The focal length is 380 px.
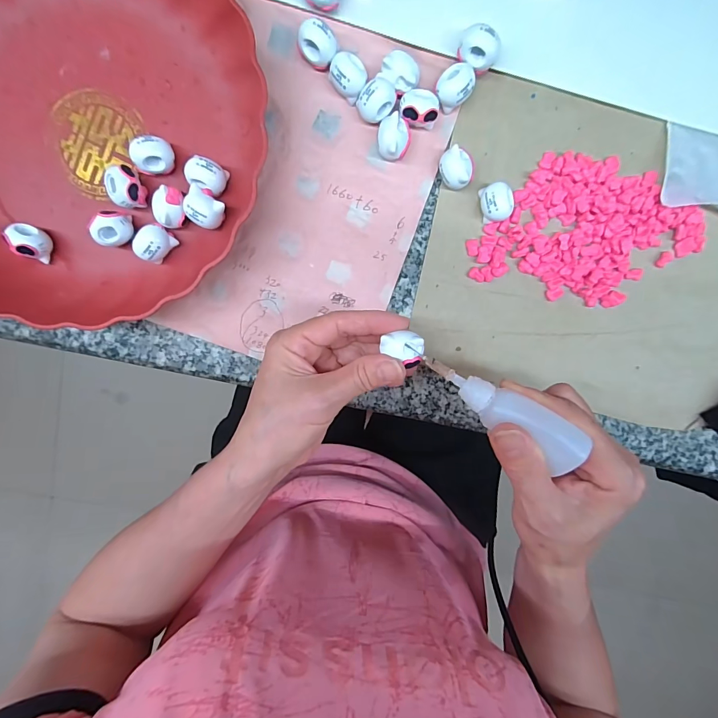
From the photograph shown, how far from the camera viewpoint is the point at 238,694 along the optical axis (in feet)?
0.543

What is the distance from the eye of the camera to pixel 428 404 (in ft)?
0.990

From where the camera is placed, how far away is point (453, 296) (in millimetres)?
289

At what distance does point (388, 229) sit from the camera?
0.278 meters

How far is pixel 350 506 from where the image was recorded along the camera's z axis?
0.347 metres

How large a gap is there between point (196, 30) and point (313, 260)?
0.163 metres

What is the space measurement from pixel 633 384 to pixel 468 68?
0.860ft

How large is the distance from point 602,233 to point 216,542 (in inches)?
13.92

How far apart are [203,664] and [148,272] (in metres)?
0.243

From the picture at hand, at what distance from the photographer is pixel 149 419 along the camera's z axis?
43.68 inches

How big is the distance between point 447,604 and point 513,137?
0.323 metres

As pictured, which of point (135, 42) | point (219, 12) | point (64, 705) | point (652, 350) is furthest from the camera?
point (652, 350)

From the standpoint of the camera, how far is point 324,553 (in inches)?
10.71

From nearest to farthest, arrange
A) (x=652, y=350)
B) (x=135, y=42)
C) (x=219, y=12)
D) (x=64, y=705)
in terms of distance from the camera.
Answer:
1. (x=64, y=705)
2. (x=219, y=12)
3. (x=135, y=42)
4. (x=652, y=350)

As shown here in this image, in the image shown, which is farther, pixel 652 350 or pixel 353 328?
pixel 652 350

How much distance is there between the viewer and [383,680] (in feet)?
0.608

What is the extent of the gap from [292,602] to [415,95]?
1.067 feet

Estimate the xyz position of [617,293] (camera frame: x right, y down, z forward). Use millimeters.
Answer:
(195, -50, 285)

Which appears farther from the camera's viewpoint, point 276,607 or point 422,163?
point 422,163

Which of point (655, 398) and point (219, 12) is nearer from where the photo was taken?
point (219, 12)

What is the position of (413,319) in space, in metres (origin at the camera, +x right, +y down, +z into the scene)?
(0.042, -0.030, 0.290)

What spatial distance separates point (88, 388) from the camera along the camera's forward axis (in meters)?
1.030

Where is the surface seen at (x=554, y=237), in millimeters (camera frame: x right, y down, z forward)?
(144, -90, 278)
